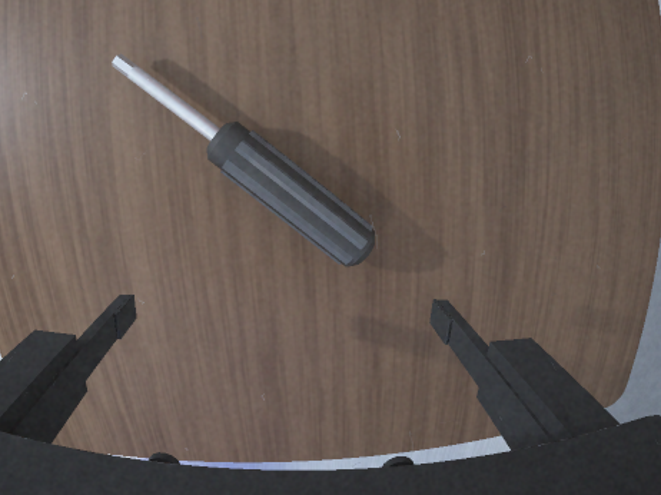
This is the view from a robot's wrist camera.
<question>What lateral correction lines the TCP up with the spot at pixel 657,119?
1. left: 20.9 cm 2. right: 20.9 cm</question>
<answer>2</answer>
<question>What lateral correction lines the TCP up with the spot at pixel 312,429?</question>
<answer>Right: 1.5 cm.</answer>
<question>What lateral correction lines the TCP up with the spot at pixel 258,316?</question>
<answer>Left: 1.2 cm.</answer>
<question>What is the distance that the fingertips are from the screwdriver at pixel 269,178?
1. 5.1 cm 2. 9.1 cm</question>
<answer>1</answer>
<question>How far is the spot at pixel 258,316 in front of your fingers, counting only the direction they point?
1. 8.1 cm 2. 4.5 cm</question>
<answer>2</answer>
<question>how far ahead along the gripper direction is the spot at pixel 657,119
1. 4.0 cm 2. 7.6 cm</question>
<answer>1</answer>
